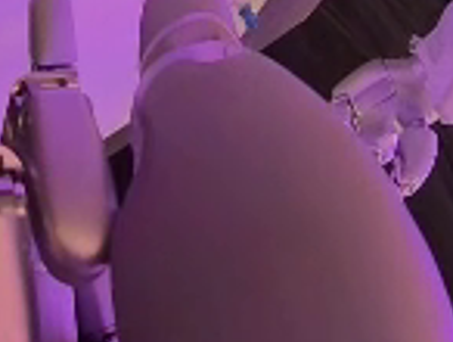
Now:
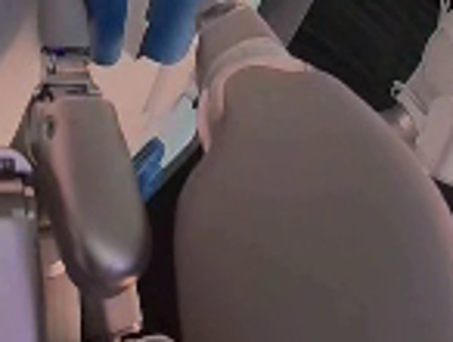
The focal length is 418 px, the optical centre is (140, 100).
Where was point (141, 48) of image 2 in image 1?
out of view
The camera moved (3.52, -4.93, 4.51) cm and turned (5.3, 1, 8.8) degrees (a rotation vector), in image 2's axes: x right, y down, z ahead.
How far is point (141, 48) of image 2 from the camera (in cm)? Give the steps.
In image 1: out of view, so can't triangulate
Estimated depth ≈ 17.7 cm
